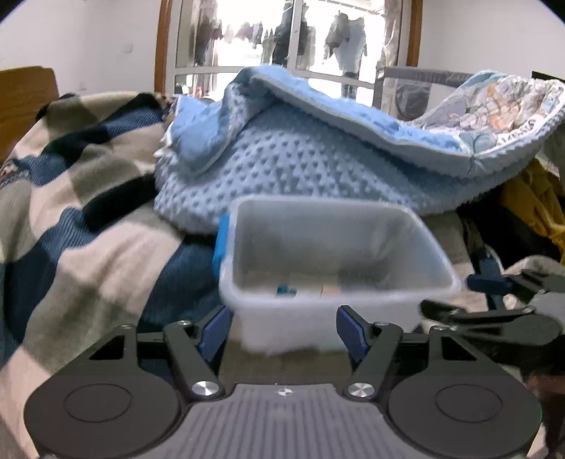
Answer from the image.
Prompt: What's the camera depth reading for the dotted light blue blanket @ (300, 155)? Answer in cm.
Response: 38.0 cm

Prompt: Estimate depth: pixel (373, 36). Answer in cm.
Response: 206.2 cm

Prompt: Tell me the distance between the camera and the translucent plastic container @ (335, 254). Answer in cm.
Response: 43.2 cm

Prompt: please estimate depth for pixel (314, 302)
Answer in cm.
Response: 23.2 cm

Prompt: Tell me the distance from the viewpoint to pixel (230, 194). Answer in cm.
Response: 36.4 cm

